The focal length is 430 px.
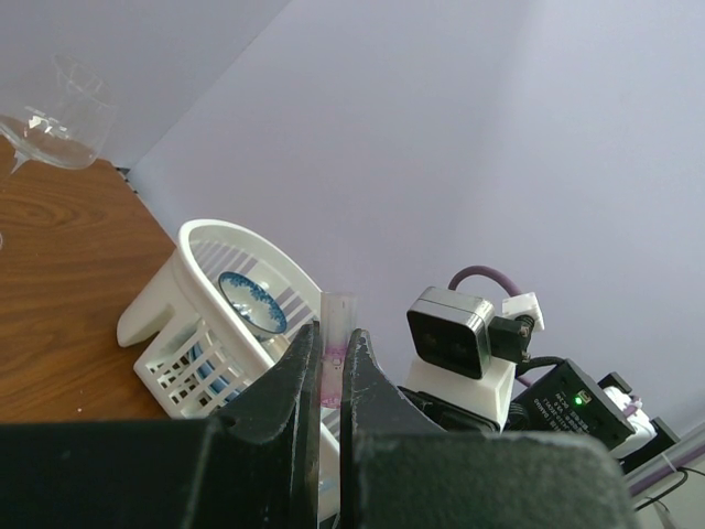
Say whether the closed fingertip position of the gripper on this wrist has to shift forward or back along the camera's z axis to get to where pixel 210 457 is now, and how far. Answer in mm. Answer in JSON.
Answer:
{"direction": "back", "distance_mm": 107}

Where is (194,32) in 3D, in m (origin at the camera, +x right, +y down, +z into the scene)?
(-0.273, -0.390, 0.704)

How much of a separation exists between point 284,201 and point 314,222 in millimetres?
72

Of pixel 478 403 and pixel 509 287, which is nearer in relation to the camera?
pixel 478 403

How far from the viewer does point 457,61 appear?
0.742 meters

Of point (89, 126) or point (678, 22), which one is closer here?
point (89, 126)

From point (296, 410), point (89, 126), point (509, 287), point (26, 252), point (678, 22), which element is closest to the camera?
point (296, 410)

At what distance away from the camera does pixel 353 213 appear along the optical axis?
79.1 cm

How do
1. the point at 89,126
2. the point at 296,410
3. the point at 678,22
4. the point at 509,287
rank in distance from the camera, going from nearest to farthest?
the point at 296,410, the point at 509,287, the point at 89,126, the point at 678,22

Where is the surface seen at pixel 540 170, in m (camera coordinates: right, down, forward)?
(0.306, -0.166, 0.722)

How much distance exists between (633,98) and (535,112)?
15.1 centimetres

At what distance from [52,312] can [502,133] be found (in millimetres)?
699

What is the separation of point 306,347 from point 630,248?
741mm

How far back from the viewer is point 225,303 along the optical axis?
444mm

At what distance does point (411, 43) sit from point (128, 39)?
45.7 cm

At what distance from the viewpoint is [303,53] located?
0.798 m

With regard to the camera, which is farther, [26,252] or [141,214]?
[141,214]

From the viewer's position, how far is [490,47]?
0.730 m

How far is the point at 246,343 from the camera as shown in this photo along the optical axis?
434 mm

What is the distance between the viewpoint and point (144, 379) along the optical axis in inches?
19.31

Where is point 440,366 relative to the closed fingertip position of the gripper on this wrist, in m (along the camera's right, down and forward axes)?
(0.054, 0.031, 0.094)

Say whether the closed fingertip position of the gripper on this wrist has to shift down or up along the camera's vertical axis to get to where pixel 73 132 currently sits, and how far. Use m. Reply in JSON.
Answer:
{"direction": "up", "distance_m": 0.155}

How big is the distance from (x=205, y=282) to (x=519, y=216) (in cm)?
53.1

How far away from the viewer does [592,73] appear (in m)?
0.698

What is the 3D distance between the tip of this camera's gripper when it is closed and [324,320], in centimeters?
0.9

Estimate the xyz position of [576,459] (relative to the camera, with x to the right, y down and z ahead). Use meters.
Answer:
(0.016, 0.014, 0.032)

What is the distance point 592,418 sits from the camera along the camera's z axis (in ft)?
0.812
